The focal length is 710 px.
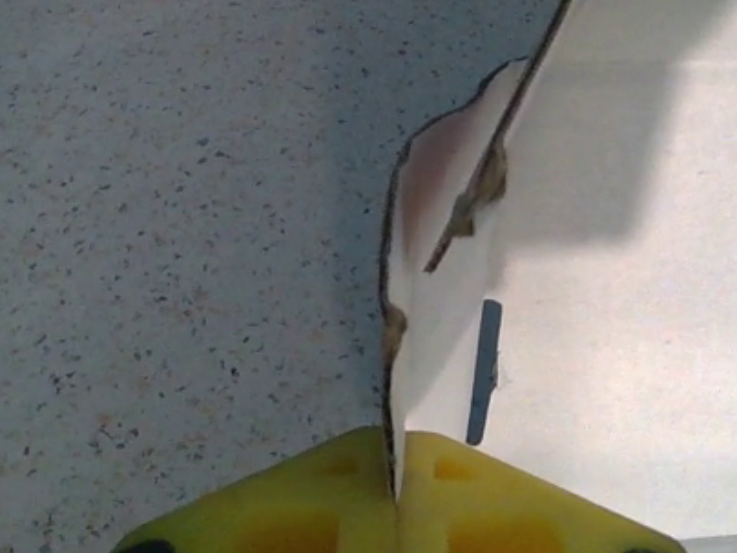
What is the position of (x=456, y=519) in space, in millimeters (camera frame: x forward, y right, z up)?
(71, 9, -23)

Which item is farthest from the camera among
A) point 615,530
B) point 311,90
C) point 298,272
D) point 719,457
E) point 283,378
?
point 311,90

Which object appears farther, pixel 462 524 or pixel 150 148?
pixel 150 148

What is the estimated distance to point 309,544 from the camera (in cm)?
7.4

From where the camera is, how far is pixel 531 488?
7.5 cm

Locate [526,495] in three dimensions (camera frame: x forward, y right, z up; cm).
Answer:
(7.4, 1.6, -2.2)

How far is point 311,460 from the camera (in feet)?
0.272

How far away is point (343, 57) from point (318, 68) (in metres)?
0.013

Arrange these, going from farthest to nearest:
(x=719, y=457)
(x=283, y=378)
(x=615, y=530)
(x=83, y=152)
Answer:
(x=83, y=152) → (x=283, y=378) → (x=719, y=457) → (x=615, y=530)

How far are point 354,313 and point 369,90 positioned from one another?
101mm

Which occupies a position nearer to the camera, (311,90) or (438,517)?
(438,517)

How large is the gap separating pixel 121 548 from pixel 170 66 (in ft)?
0.806

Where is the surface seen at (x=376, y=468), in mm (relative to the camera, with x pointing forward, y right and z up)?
(81, 1, -21)

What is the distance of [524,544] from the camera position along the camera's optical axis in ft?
0.238

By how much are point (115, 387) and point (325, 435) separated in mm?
61

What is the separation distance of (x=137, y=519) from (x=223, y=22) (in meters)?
0.202

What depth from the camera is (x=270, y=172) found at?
25.0 centimetres

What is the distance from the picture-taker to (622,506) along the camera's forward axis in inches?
7.26

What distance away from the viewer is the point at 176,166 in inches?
9.83

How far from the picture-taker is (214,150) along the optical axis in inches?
10.04

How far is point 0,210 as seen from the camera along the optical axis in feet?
0.774

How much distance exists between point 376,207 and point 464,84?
7.4 cm

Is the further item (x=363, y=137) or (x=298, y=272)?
(x=363, y=137)
